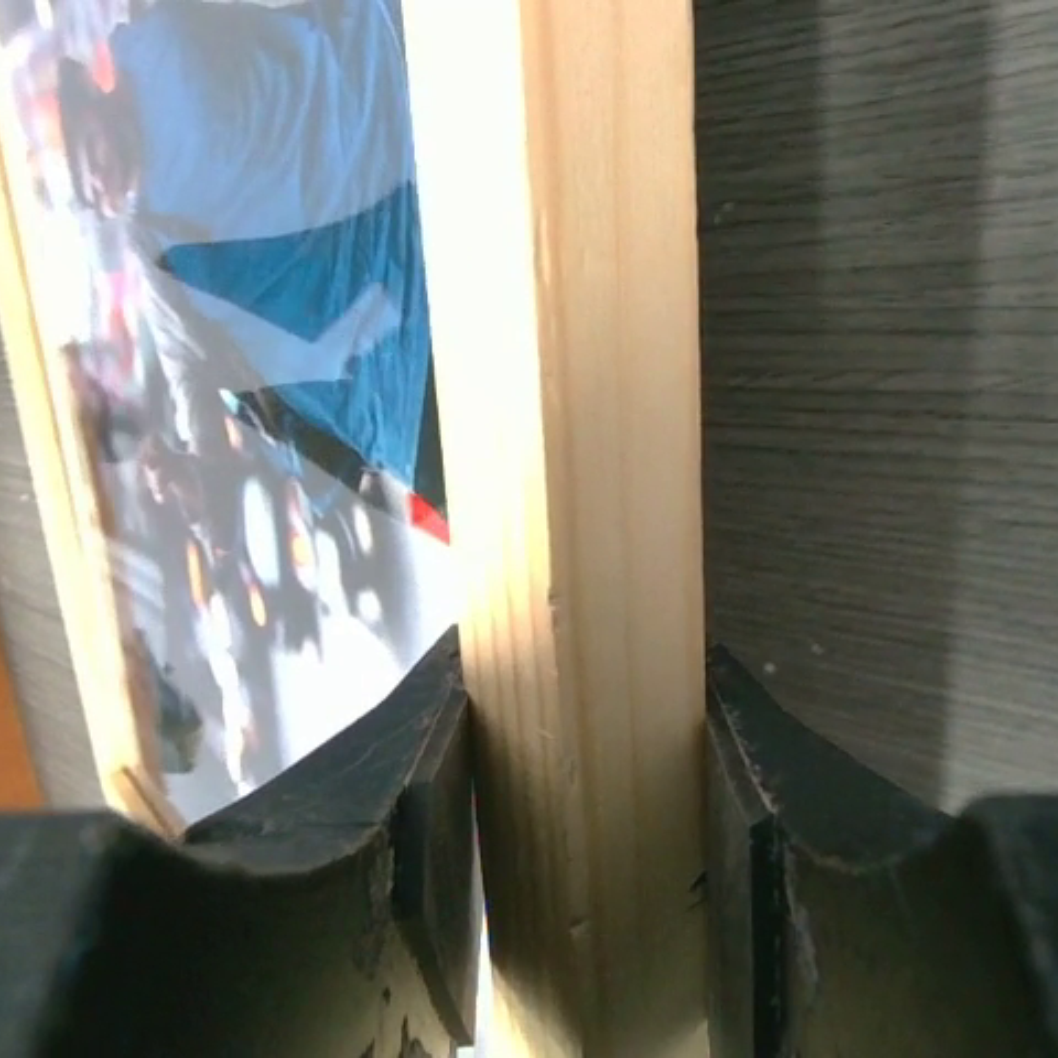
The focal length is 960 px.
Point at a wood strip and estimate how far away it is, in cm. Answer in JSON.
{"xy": [552, 82], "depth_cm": 9.6}
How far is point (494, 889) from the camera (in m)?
0.119
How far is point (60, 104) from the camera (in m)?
0.284
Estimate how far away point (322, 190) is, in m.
0.220
